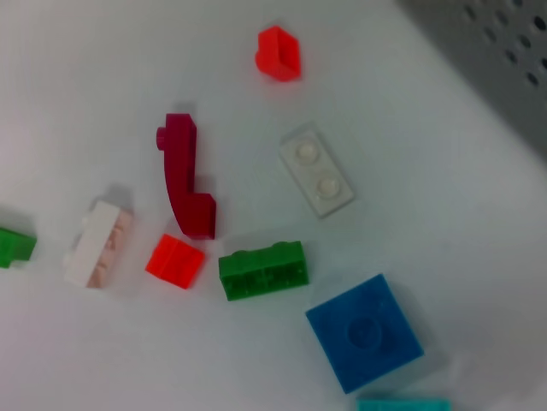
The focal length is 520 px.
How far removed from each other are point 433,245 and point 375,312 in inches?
1.42

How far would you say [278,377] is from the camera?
19.2 cm

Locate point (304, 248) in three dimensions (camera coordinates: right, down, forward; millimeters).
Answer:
(10, 15, 201)

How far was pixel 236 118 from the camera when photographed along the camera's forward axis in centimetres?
21.3

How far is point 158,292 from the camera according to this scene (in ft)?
0.654

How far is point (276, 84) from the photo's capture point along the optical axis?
8.47 inches

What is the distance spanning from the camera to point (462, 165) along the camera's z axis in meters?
0.206

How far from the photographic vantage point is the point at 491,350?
19.1 centimetres

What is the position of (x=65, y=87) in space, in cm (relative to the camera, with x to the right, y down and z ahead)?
(-8.8, -5.0, 21.7)

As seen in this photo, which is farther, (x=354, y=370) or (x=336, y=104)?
(x=336, y=104)

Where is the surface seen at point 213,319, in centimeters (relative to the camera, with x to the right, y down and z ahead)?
(-2.5, 4.2, 19.7)

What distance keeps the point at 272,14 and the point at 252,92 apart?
0.116 ft

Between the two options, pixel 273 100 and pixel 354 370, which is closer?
pixel 354 370

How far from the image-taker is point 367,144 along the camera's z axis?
0.209 meters

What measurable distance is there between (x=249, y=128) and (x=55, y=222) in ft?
0.280

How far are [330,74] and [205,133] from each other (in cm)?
5.7

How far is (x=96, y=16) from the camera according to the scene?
0.223 m

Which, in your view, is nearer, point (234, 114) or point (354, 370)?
point (354, 370)

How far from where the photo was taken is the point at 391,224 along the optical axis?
20.2 cm

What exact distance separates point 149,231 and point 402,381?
0.364 feet

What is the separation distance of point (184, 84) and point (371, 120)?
0.258 feet
